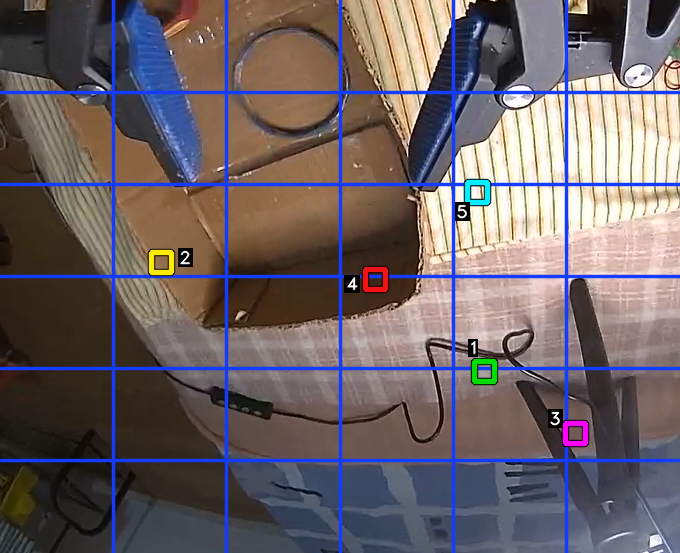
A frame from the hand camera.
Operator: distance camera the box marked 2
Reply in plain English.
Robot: Close to 27.3 cm.
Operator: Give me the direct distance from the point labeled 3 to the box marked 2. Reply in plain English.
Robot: About 40.2 cm, straight-line.
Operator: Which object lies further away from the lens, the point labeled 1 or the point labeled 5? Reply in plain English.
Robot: The point labeled 1.
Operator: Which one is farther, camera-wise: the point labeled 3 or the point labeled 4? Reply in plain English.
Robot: The point labeled 3, by depth.
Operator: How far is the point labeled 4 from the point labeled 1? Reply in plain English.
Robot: Roughly 15.0 cm.
